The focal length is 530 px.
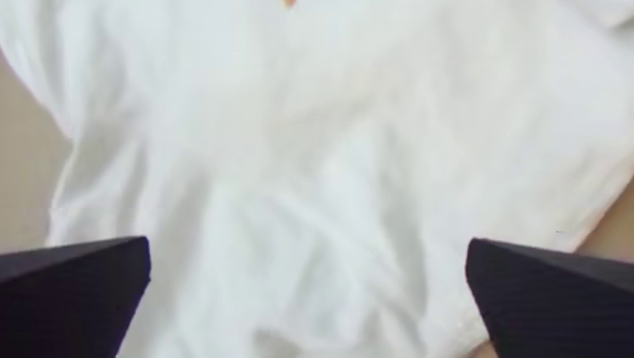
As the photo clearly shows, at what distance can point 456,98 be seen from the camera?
19.5 centimetres

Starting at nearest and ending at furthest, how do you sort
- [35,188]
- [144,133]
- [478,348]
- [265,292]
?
[478,348], [265,292], [144,133], [35,188]

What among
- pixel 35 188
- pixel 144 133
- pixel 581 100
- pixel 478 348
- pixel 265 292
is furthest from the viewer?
pixel 35 188

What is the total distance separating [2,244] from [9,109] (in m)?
0.090

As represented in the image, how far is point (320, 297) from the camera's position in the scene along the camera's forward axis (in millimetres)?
223

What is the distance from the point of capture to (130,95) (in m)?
0.263

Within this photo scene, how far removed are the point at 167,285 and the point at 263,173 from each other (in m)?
0.074

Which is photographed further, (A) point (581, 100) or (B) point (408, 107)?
(B) point (408, 107)

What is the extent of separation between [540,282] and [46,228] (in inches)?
11.23

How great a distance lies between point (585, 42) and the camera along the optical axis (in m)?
0.167

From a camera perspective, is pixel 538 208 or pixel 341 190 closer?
pixel 538 208

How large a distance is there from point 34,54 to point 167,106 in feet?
0.360

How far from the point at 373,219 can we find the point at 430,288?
37 millimetres

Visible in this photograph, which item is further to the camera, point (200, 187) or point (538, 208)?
point (200, 187)

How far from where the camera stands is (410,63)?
0.201 metres

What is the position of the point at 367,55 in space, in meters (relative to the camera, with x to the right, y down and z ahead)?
(0.021, -0.050, 0.211)

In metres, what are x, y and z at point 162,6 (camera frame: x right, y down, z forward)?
(-0.081, -0.089, 0.256)

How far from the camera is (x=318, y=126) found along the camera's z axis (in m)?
0.224

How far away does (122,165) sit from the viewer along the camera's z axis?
0.864 feet

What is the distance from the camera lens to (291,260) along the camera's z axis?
0.228m

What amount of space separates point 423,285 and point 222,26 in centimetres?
14.8

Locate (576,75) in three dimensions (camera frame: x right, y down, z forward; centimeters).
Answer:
(9.4, -3.5, 17.0)

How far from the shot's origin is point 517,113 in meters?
0.182
